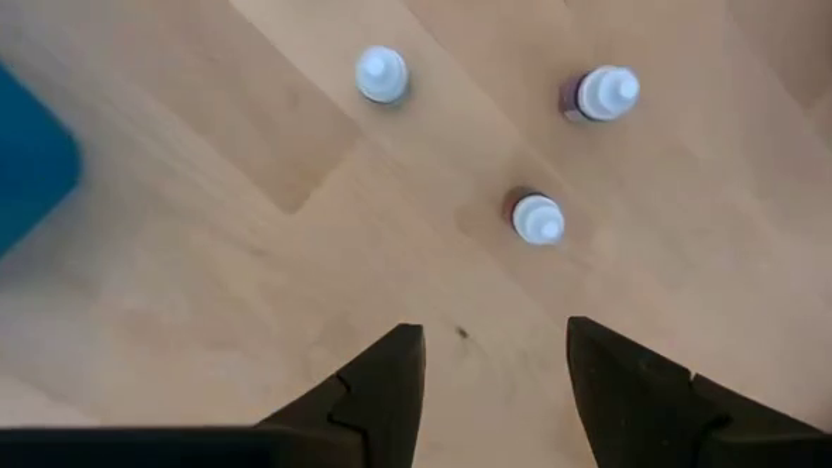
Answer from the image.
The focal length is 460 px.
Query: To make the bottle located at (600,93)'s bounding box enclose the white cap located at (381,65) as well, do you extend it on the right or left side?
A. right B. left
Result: B. left
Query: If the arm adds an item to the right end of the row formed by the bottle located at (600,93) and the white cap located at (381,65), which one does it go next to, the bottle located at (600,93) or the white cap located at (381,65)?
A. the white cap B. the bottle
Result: B. the bottle
